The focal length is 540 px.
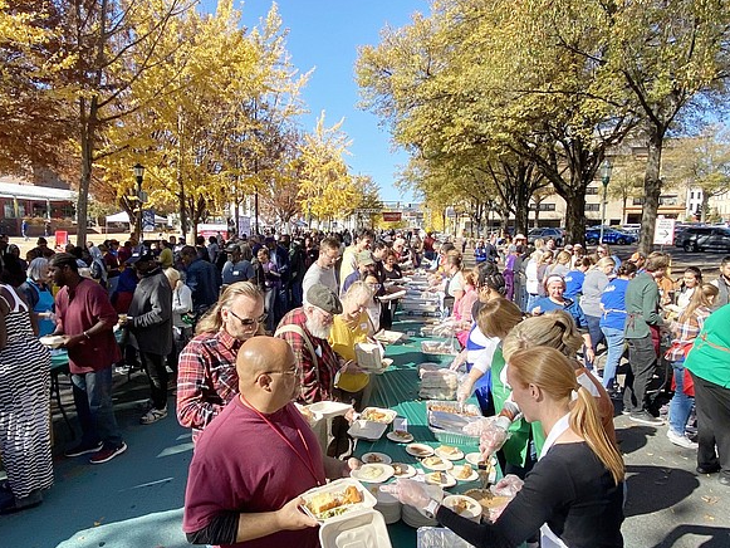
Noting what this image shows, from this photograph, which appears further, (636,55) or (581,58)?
(581,58)

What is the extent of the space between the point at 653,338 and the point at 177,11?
407 inches

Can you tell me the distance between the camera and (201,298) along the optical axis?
9757 millimetres

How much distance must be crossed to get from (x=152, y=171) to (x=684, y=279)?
40.7 feet

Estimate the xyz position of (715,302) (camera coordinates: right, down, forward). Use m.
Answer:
(4.19, 0.36, 6.50)

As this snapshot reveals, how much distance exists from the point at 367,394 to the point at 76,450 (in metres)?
3.26

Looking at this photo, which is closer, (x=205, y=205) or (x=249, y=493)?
(x=249, y=493)

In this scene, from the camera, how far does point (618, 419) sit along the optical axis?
21.7ft

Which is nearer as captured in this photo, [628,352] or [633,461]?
[633,461]

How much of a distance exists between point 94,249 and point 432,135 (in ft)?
42.8

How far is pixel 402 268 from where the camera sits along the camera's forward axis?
1822 cm

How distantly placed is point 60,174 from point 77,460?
1533 centimetres

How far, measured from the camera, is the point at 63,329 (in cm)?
550

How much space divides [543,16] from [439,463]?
10.9 metres

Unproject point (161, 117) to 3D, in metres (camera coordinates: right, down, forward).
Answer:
(-4.16, -3.16, 11.19)

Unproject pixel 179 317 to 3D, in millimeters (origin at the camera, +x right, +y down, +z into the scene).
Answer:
(-2810, 674, 8102)

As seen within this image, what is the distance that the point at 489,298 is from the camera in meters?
4.21

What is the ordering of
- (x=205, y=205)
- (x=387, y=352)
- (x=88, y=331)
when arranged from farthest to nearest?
(x=205, y=205), (x=387, y=352), (x=88, y=331)

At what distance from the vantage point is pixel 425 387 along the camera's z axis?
5013 millimetres

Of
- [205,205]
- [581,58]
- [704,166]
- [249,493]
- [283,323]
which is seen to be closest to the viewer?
[249,493]

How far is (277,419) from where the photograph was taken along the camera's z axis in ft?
6.46

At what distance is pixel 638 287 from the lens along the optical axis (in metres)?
6.55

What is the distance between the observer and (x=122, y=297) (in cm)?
913
